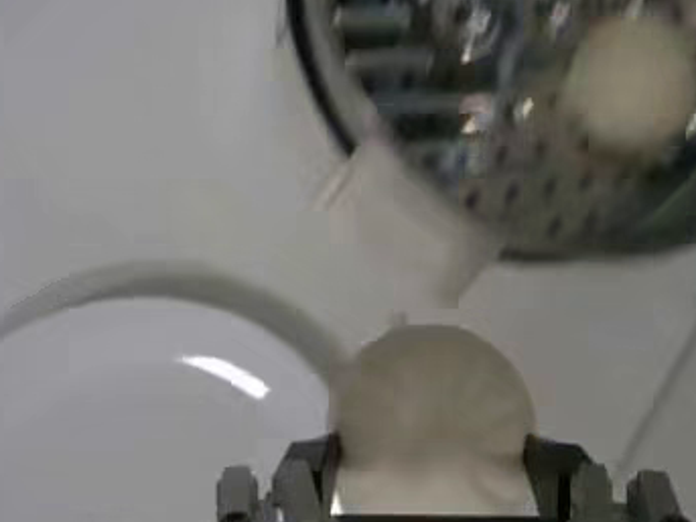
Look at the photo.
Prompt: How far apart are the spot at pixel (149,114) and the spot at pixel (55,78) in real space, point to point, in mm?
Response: The spot at pixel (55,78) lies at a distance from the spot at pixel (149,114) of about 65 millimetres.

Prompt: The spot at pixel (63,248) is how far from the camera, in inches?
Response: Along the camera's viewing axis, the spot at pixel (63,248) is 19.0 inches out.

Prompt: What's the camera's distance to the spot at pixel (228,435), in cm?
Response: The camera is separated from the spot at pixel (228,435) by 49.6 centimetres.

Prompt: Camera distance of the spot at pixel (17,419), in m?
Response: In camera coordinates, the spot at pixel (17,419) has a depth of 0.469 metres.

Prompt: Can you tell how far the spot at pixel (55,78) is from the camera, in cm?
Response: In camera coordinates, the spot at pixel (55,78) has a depth of 48.3 centimetres.

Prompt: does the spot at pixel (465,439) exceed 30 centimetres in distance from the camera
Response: No.

